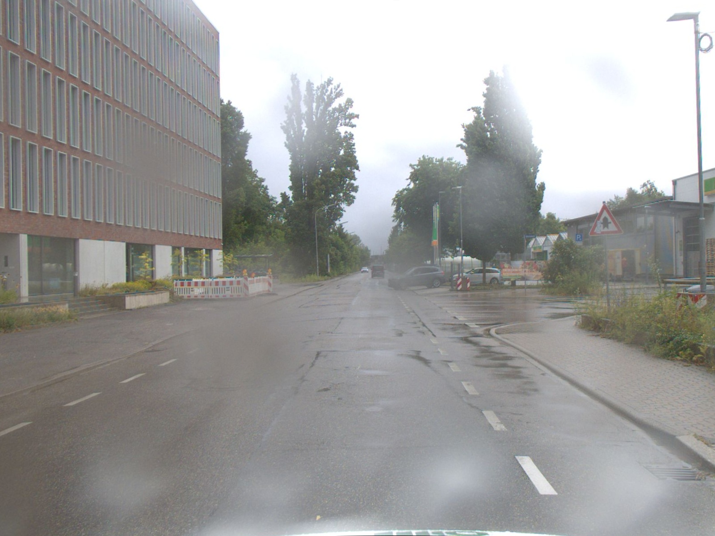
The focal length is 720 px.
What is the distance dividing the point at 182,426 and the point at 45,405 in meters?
3.15

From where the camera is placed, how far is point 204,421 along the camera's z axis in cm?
778

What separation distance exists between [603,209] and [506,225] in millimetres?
29221

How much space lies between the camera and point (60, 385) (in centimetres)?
1222

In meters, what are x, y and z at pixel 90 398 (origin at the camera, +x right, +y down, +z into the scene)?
(-3.71, 1.73, 10.28)

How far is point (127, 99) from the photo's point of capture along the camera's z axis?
143 ft

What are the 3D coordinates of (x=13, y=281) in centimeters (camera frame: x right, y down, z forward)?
(-1464, 56, 3152)

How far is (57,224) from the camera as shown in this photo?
3475cm

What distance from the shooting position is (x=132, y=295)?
1458 inches

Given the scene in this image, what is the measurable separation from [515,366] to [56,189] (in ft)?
94.2

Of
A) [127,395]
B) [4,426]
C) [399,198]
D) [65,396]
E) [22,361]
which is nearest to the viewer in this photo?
[4,426]

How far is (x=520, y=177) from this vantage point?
4655 cm

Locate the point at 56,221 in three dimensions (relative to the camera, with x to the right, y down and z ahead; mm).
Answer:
(-14106, -2091, 34555)

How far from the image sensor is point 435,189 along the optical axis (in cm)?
7148

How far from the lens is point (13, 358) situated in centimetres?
1589

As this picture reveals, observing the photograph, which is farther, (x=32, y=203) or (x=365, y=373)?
(x=32, y=203)

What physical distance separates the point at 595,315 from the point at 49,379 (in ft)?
37.8

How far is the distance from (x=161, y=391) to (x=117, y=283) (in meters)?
33.1

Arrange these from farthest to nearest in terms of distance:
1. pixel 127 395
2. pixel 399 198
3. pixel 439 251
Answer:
pixel 399 198 > pixel 439 251 > pixel 127 395

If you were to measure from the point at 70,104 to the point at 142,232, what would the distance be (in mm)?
10807

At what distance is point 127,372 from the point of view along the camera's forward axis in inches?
520

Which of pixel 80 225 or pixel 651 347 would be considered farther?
pixel 80 225

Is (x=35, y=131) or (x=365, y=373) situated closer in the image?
(x=365, y=373)
